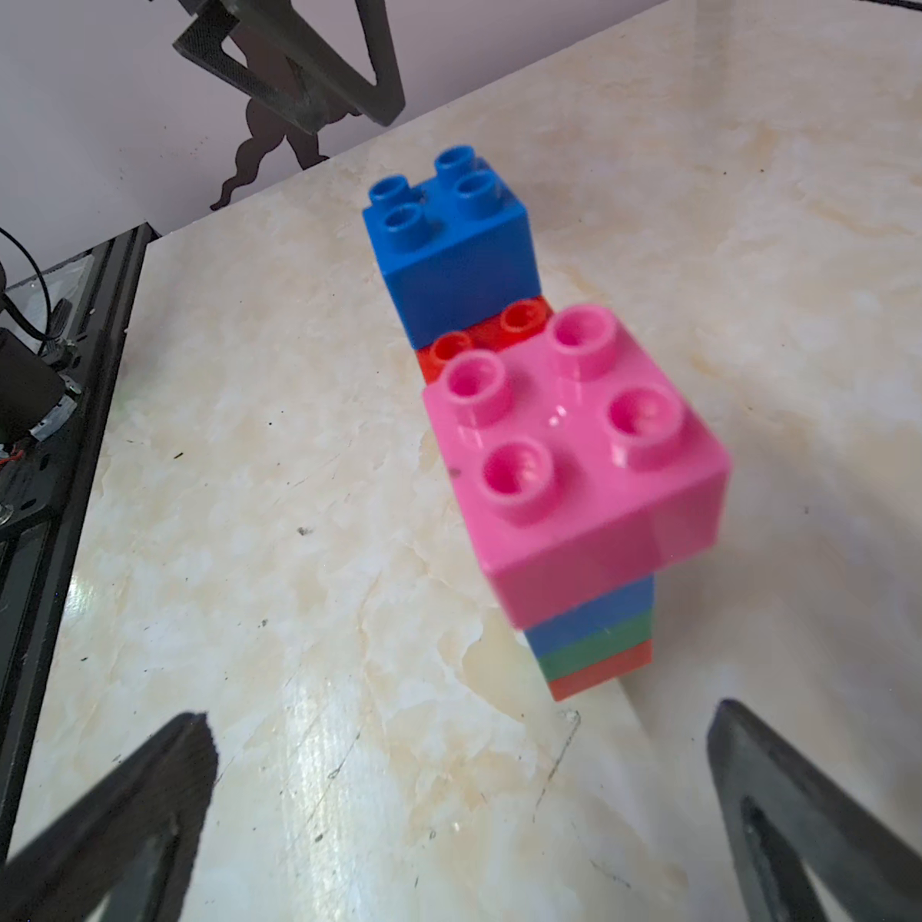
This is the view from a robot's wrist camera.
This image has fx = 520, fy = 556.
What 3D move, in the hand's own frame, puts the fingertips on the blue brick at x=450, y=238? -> left by 0.003 m, then up by 0.076 m, then forward by 0.046 m
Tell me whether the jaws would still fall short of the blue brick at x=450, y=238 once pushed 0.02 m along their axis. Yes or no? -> yes
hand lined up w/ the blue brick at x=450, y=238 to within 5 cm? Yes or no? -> no
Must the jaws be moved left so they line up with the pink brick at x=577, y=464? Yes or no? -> no
